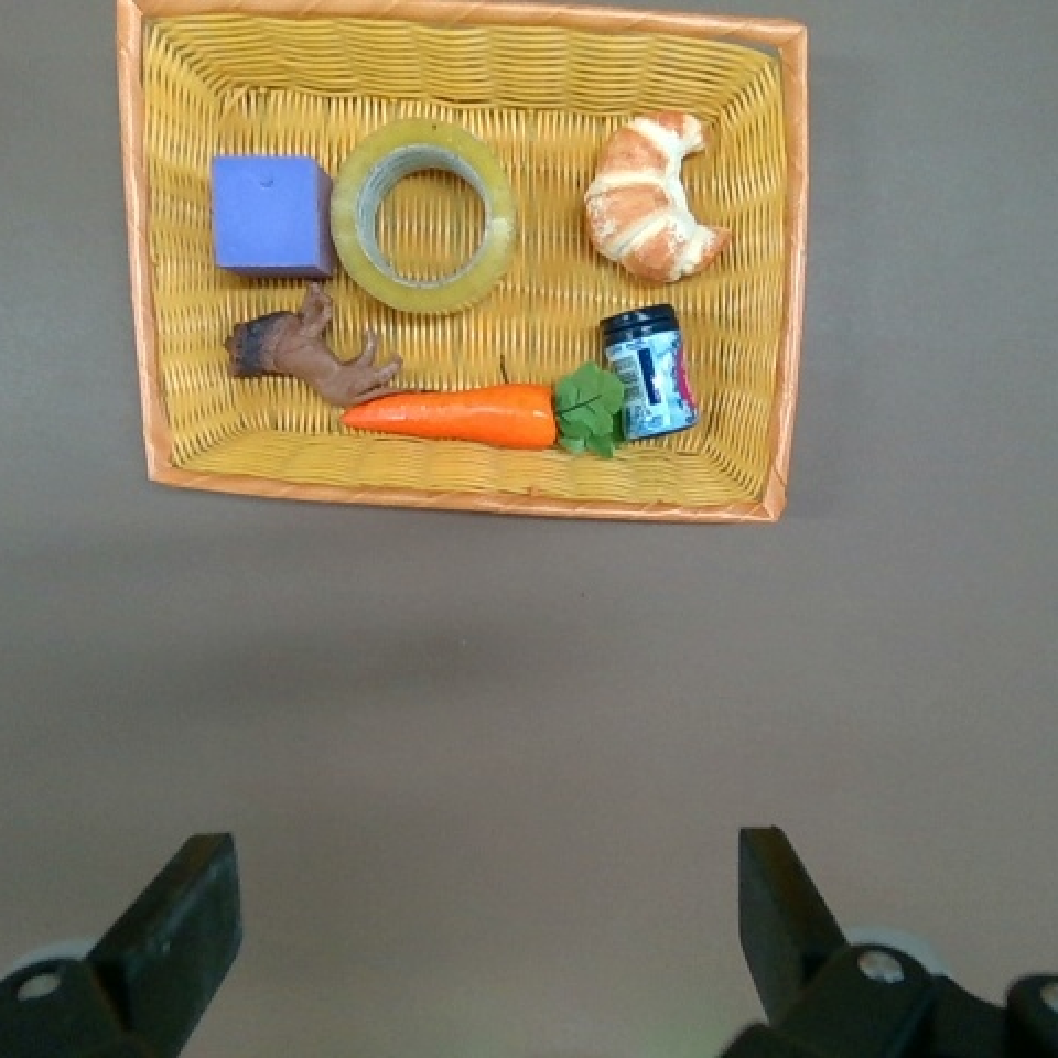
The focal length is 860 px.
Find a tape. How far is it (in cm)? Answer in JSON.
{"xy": [413, 144], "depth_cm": 50.5}
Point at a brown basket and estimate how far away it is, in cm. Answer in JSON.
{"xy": [221, 76], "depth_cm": 52.4}
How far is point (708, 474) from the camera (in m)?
0.559
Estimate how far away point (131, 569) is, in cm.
58.8
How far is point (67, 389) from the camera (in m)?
0.571
